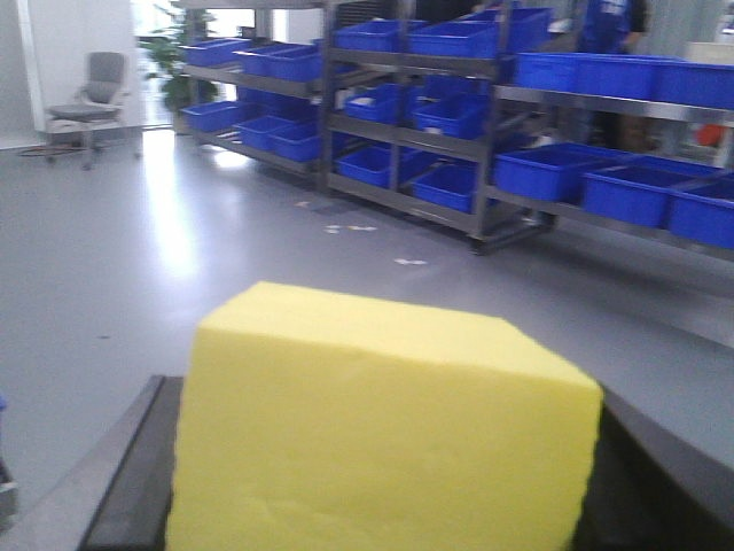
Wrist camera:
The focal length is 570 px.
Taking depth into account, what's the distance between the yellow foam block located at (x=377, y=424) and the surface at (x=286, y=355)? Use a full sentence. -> The segment joining the yellow foam block located at (x=377, y=424) and the surface at (x=286, y=355) has a length of 16mm.
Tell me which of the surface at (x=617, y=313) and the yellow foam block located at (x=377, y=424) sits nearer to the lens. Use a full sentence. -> From the camera's viewpoint, the closer of the surface at (x=617, y=313) and the yellow foam block located at (x=377, y=424) is the yellow foam block located at (x=377, y=424).
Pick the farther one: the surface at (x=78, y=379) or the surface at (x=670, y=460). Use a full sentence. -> Measured from the camera, the farther of the surface at (x=78, y=379) and the surface at (x=670, y=460) is the surface at (x=78, y=379).
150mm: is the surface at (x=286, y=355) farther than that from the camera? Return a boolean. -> false
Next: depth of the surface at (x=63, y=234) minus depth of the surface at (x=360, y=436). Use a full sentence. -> Subtracting the depth of the surface at (x=360, y=436) from that of the surface at (x=63, y=234) gives 2944mm.
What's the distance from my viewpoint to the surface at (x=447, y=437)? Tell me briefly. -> The surface at (x=447, y=437) appears at a camera distance of 79mm.
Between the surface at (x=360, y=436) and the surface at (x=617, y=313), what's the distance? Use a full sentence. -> The direct distance between the surface at (x=360, y=436) and the surface at (x=617, y=313) works out to 2484mm.
